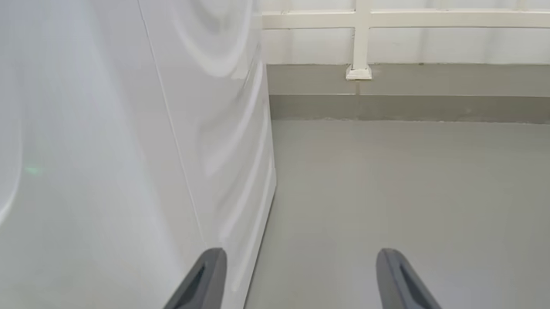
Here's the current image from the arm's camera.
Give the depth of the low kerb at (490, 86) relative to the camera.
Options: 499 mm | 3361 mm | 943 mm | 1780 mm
943 mm

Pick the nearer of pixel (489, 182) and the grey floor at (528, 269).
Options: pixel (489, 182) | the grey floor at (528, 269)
the grey floor at (528, 269)

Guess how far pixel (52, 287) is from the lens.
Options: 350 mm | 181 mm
350 mm

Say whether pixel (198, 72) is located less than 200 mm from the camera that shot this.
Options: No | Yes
No

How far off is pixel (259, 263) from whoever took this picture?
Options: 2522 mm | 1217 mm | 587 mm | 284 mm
587 mm

